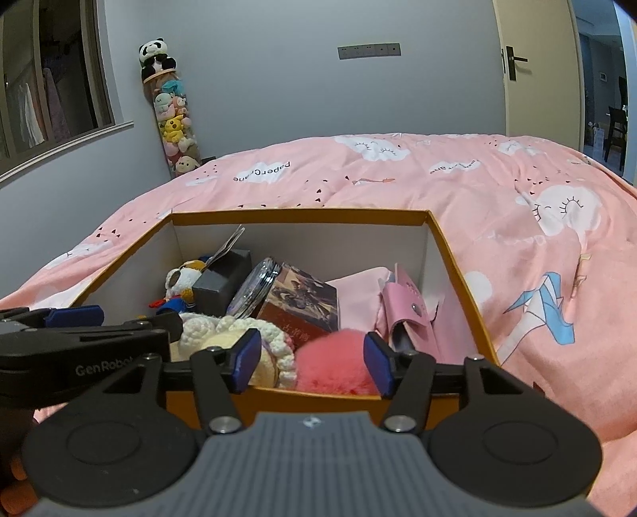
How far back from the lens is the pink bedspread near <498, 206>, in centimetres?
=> approx. 37.7 cm
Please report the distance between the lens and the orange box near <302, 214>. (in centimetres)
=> approx. 30.4 cm
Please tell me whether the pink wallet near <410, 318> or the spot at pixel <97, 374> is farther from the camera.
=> the pink wallet near <410, 318>
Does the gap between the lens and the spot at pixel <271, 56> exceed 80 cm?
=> yes
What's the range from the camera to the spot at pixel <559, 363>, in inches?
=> approx. 6.1 in
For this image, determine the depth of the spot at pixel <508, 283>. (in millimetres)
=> approx. 242 mm
